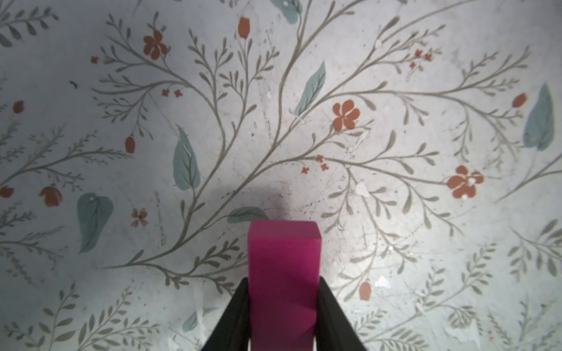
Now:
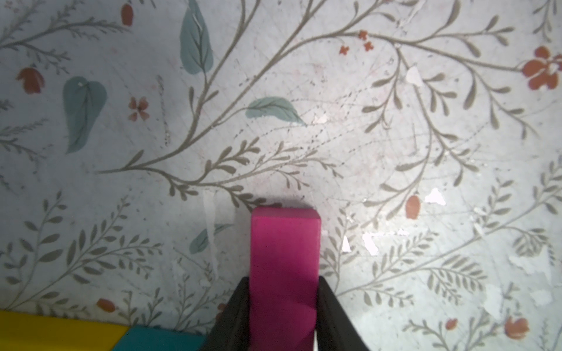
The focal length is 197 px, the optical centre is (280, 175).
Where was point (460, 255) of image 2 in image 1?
[405, 328]
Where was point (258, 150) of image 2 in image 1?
[238, 248]
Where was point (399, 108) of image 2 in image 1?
[351, 214]
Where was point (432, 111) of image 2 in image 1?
[377, 215]
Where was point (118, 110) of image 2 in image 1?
[123, 218]
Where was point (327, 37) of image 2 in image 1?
[292, 160]
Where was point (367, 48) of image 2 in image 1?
[323, 168]
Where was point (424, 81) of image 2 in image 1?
[370, 193]
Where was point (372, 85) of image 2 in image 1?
[328, 197]
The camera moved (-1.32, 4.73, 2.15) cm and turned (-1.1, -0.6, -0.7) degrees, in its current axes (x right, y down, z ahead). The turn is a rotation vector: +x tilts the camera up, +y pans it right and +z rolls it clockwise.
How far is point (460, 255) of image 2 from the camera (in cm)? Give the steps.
Same point in image 1: (405, 328)
Lens distortion: small, but non-square pixels can throw off triangulation
Depth ≈ 9.6 cm
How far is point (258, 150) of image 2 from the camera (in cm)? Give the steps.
Same point in image 1: (238, 248)
Lens distortion: small
Corrected for the turn = (238, 248) rotated by (1.1, 0.6, 0.7) degrees = (240, 243)
Disparity in y = 243 - 150 = 93 px
Pixels from centre = 243 - 175 = 68 px
Depth = (focal length × move down - pixels from centre × move ahead) / disparity = (197 × 4.73 - 68 × 2.15) / 93 = (931.81 - 146.2) / 93 = 785.61 / 93 = 8.4 cm
